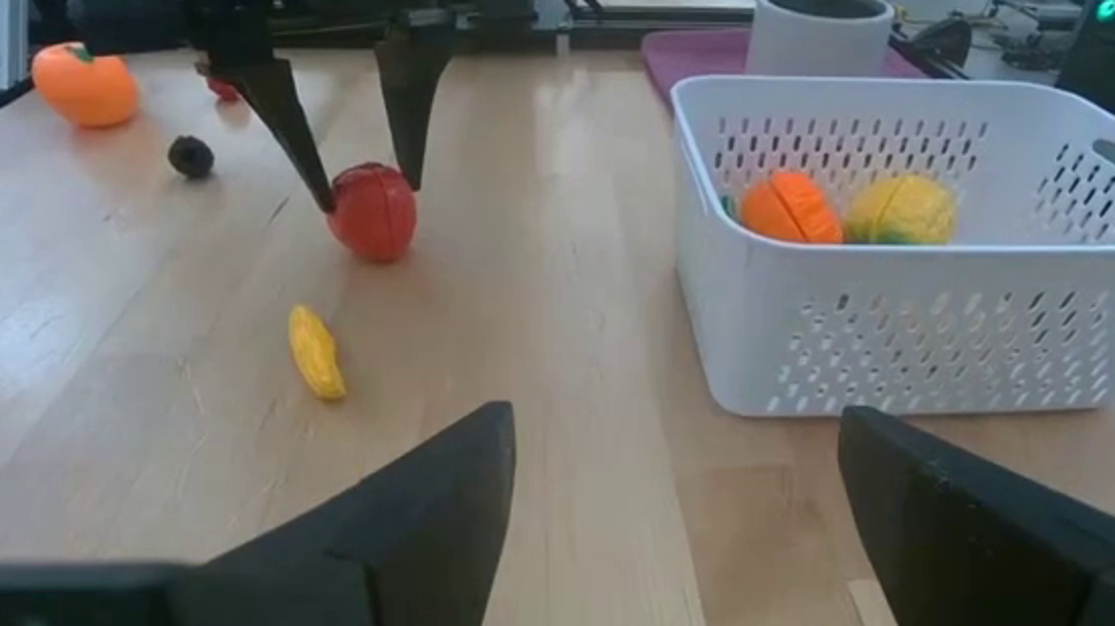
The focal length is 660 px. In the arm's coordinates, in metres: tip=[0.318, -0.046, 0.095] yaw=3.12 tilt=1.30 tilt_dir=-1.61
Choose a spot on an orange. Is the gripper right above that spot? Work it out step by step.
Orange: at (784, 206)
Spot straight below the gripper: below the picture
Gap right in the picture ≈ 0.074 m
Gap up in the picture ≈ 0.203 m
Picture right, in the arm's axes = (cos(yaw), sin(yaw)) = (cos(3.12), sin(3.12)) = (-1.000, 0.022)
Picture up, in the arm's axes = (-sin(yaw), cos(yaw)) = (-0.022, -1.000)
Move = gap right × picture right + gap up × picture up = 0.074 × (-1.000, 0.022) + 0.203 × (-0.022, -1.000) = (-0.078, -0.201) m
Target = tip + move = (0.318, -0.046) + (-0.078, -0.201) = (0.240, -0.247) m
Distance to move = √((-0.078)² + (-0.201)²) = 0.216 m
Lined up (within 0.02 m)? 0.216 ≥ 0.02, so no
